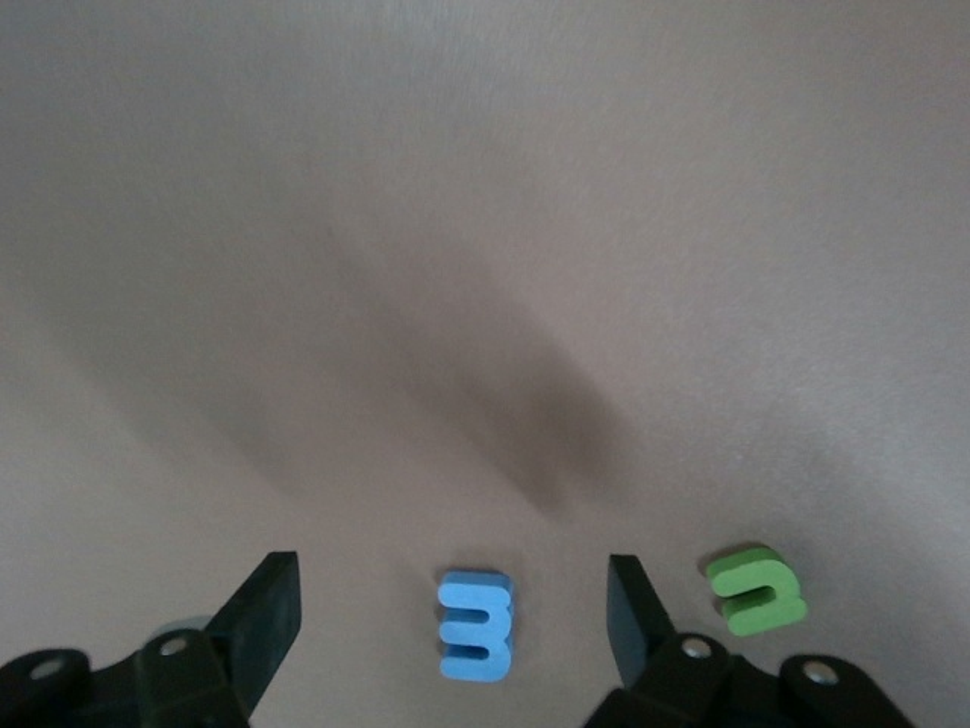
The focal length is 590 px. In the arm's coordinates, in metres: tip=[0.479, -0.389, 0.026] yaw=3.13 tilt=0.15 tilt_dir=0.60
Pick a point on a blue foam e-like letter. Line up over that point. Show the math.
Blue foam e-like letter: pixel (478, 624)
Going straight down, the gripper lands at: (470, 541)
Gap right in the image: about 0.002 m
Gap up in the image: about -0.025 m
Image right, in the arm's axes = (cos(yaw), sin(yaw)) = (cos(3.13), sin(3.13)) = (-1.000, 0.012)
Image up, in the arm's axes = (-sin(yaw), cos(yaw)) = (-0.012, -1.000)
Move = gap right * image right + gap up * image up = 0.002 * (-1.000, 0.012) + (-0.025) * (-0.012, -1.000) = (-0.002, 0.025) m
New position = tip + move = (0.479, -0.389) + (-0.002, 0.025) = (0.477, -0.364) m
Distance to move = sqrt((-0.002)^2 + 0.025^2) = 0.025 m
Lined up to begin with (within 0.02 m)? 0.025 >= 0.02, so no
